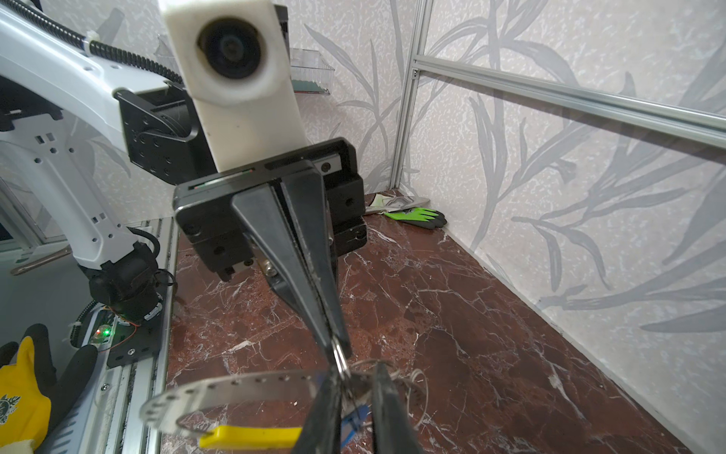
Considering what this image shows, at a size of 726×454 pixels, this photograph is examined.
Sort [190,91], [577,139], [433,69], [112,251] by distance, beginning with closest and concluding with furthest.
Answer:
[190,91], [112,251], [577,139], [433,69]

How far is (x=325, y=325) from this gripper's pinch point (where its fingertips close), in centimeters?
1.9

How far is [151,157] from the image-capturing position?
0.208 m

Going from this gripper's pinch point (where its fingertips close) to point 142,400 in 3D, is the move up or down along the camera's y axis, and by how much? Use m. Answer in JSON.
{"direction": "down", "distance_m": 0.191}

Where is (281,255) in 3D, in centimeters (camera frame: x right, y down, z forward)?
(-3.1, 1.1, 10.8)

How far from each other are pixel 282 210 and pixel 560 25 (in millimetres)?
636

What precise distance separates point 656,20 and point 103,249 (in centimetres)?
85.8

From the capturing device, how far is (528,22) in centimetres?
50.9

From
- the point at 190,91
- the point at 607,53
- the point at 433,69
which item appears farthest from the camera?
the point at 433,69

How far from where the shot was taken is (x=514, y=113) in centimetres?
56.9

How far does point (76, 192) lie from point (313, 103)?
1.829ft

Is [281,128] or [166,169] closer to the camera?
[281,128]

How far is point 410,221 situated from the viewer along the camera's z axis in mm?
779

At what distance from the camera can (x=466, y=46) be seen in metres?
0.638

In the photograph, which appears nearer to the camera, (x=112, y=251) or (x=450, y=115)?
(x=112, y=251)

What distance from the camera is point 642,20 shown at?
380 millimetres

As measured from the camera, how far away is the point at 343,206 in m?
0.165

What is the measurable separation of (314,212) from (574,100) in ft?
1.828

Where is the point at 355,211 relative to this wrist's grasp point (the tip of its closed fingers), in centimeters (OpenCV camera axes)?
(0.2, -6.1, 7.7)

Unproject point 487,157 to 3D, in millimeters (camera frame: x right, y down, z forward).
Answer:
(339, -169, 648)

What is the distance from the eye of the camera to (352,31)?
0.686 m

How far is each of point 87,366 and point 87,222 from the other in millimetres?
216

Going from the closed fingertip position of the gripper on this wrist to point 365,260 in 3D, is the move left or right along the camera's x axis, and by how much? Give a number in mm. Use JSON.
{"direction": "right", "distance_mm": 32}

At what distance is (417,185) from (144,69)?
2.597 feet

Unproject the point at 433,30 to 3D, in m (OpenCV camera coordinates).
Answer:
(0.224, -0.522, 0.715)

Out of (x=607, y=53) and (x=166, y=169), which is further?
(x=607, y=53)

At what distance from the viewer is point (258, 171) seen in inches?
5.32
